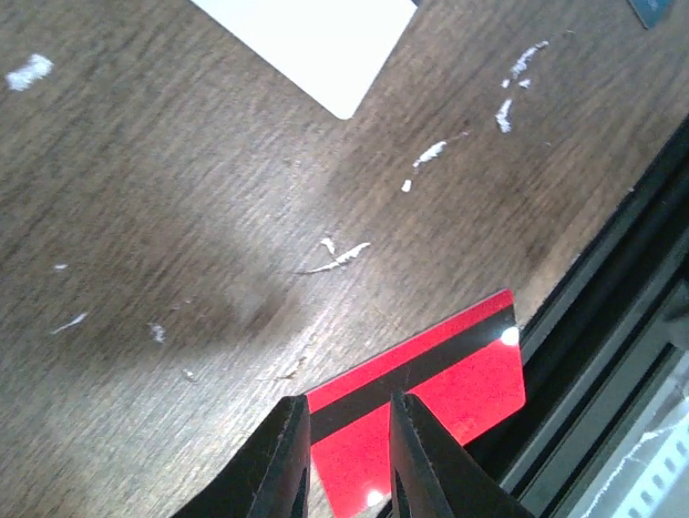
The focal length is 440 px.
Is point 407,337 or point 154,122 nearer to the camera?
point 154,122

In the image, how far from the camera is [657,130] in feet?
0.550

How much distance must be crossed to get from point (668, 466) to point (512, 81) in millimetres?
230

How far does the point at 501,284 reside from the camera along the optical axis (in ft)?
0.498

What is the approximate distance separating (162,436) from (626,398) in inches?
7.98

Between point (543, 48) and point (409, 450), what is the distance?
0.128 metres

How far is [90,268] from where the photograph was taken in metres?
0.096

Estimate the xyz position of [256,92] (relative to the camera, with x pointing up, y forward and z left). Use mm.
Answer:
(39, 102, 21)

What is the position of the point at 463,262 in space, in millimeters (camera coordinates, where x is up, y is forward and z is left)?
(-1, 142, -39)

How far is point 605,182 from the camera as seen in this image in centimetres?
16.2

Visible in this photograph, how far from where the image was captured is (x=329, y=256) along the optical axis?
0.396 ft

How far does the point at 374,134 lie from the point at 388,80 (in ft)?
0.048

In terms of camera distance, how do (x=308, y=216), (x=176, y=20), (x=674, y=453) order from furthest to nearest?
1. (x=674, y=453)
2. (x=308, y=216)
3. (x=176, y=20)

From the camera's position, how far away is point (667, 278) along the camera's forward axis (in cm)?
19.1

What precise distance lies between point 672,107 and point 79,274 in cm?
21.1

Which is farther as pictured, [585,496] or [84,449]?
[585,496]

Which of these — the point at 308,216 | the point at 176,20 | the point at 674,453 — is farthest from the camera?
the point at 674,453

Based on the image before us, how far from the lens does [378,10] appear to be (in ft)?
0.359

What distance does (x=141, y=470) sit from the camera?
11.2cm

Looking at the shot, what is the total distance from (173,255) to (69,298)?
2.4cm

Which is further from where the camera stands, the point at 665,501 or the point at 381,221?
the point at 665,501

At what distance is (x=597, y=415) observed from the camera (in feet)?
0.636

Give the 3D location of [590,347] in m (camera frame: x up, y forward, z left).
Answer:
(-0.039, 0.187, -0.108)
